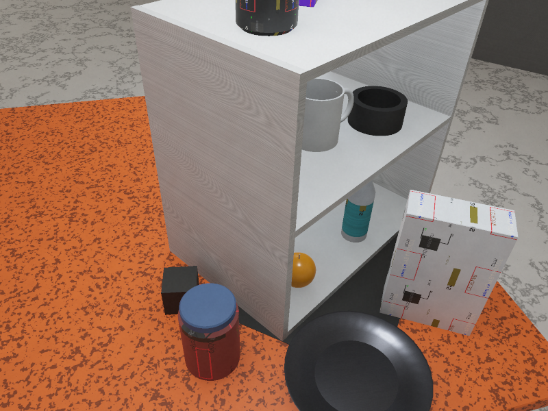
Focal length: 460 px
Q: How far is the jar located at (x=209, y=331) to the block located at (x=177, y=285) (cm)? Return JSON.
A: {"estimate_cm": 16.9}
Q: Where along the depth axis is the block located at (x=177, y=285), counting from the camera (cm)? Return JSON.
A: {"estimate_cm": 77.5}
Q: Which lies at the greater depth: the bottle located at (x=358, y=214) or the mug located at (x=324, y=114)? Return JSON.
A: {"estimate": "bottle"}
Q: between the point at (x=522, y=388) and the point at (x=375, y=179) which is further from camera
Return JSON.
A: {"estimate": "point at (x=375, y=179)"}
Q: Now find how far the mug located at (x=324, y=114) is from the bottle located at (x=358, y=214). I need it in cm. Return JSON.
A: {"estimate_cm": 23.7}
